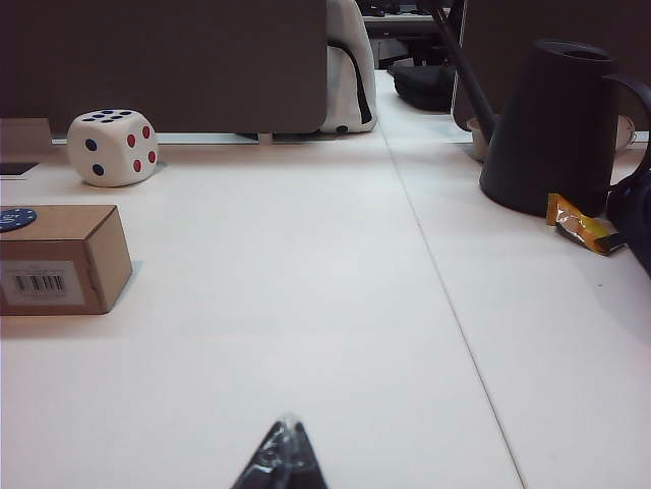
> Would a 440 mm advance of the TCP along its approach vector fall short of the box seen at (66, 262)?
No
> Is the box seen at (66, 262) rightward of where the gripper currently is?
No
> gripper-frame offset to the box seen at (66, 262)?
193 mm to the left, 111 mm down, 221 mm forward
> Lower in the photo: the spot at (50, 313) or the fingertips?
The fingertips
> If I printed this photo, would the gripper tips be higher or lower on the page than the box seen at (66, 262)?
Lower
